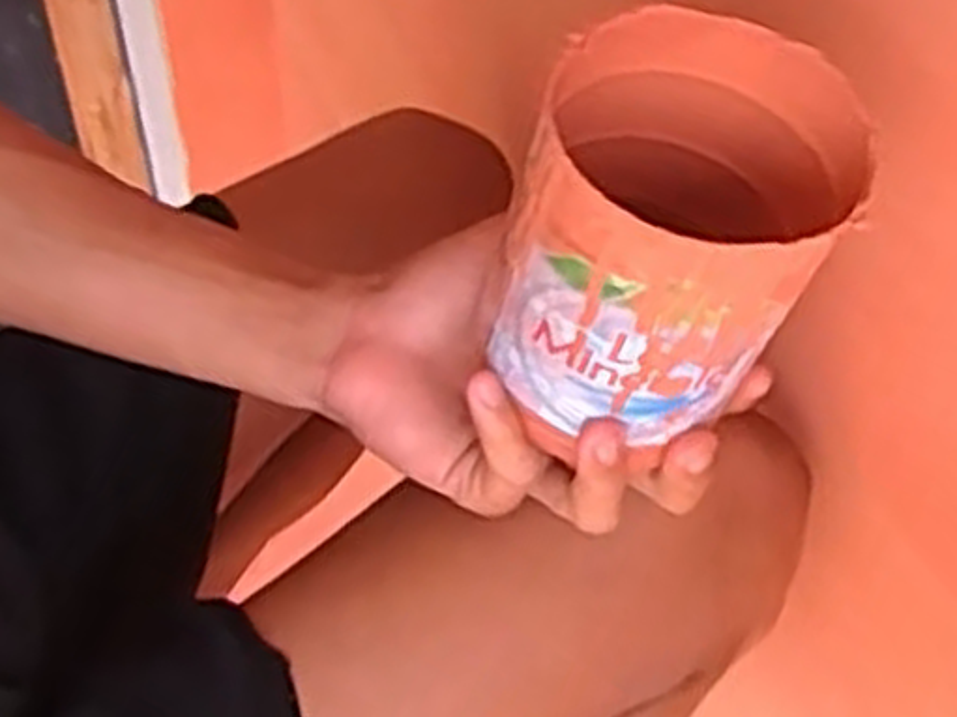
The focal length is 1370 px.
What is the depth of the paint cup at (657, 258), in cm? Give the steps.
Edge pixels: (657, 4), (657, 449)
Real span: about 12.9 cm
Span in pixels = 449 - 4 = 445 px
Depth = focal length * real span / span in pixels = 1370 * 12.9 / 445 = 39.7 cm
